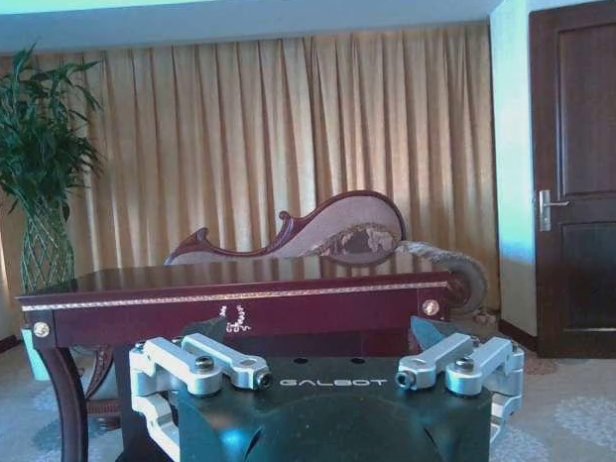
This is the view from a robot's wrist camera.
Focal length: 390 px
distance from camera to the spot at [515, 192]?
In camera coordinates, the spot at [515, 192] has a depth of 2.550 meters.

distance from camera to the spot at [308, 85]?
In camera coordinates, the spot at [308, 85] has a depth of 3.141 meters.

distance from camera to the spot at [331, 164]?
In camera coordinates, the spot at [331, 164] has a depth of 3.192 meters.

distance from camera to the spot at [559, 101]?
In camera coordinates, the spot at [559, 101] has a depth of 2.225 meters.

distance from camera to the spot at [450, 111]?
In camera coordinates, the spot at [450, 111] has a depth of 3.192 meters.

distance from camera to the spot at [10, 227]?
In camera coordinates, the spot at [10, 227] has a depth of 3.107 meters.

